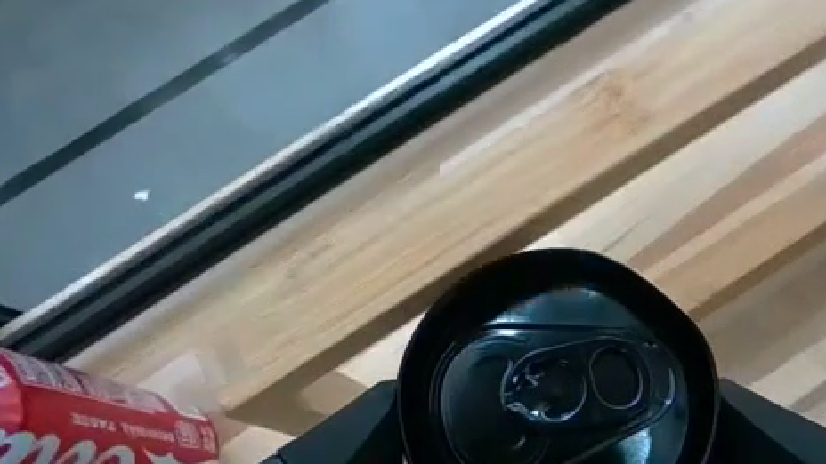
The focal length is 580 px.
Q: Taking the red can at column 59, row 447 as the fixed target, in which direction, right or left, must the black-topped can at column 558, row 383 travel within the frame?
A: left
Q: If the robot picked up the red can at column 59, row 447 and set it down at the black-topped can at column 558, row 383, would the object move farther from the camera or closer to the camera?
A: closer
